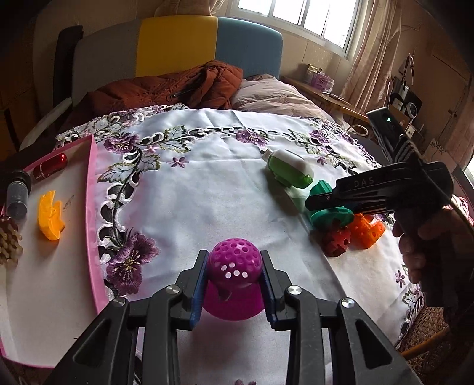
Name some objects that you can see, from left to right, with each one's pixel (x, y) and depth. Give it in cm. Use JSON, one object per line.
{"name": "brown jacket", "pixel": [212, 84], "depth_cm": 52.3}
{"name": "teal plastic toy", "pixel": [289, 168], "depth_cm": 21.1}
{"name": "pink box", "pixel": [319, 81], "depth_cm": 96.6}
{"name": "red plastic toy", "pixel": [335, 242], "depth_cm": 17.6}
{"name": "orange plastic toy", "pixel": [366, 234], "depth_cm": 19.4}

